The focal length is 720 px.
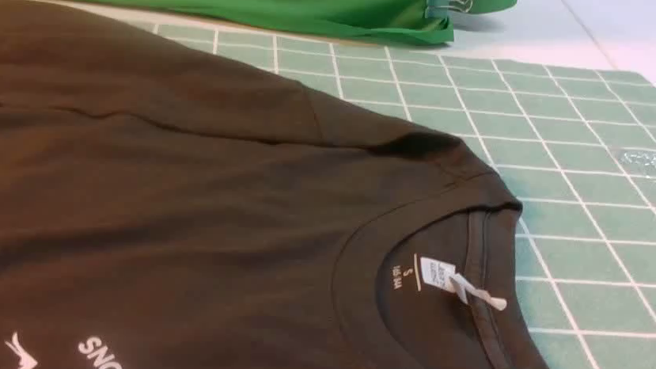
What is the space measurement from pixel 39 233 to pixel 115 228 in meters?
0.035

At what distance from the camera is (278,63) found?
1.902ft

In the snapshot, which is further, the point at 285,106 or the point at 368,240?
the point at 285,106

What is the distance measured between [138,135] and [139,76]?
0.076 metres

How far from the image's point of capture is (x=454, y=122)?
0.532m

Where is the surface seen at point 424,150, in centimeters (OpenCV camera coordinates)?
(6.3, -2.2, 46.7)

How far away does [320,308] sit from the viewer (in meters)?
0.337

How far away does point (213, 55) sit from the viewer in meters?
0.524

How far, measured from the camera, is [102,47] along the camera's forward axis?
51.2 cm

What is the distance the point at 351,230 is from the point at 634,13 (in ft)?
1.878

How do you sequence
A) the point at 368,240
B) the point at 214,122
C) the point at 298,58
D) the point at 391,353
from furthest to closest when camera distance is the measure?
the point at 298,58
the point at 214,122
the point at 368,240
the point at 391,353

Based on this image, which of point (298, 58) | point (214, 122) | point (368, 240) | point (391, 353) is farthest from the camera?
point (298, 58)

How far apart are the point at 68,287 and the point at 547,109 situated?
39.1 centimetres

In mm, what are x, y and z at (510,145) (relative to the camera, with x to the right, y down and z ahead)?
(130, -28, 509)

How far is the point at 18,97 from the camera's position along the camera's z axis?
46.3 centimetres

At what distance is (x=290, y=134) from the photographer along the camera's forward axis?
1.527 ft

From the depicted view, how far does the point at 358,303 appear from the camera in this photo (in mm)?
344

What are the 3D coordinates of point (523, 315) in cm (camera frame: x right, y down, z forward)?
(9.8, 6.6, 35.4)

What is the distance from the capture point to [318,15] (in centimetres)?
64.4

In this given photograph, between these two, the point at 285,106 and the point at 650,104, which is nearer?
the point at 285,106

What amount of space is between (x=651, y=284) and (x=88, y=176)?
314 millimetres

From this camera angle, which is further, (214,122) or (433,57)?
(433,57)

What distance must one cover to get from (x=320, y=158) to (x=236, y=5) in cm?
24.6
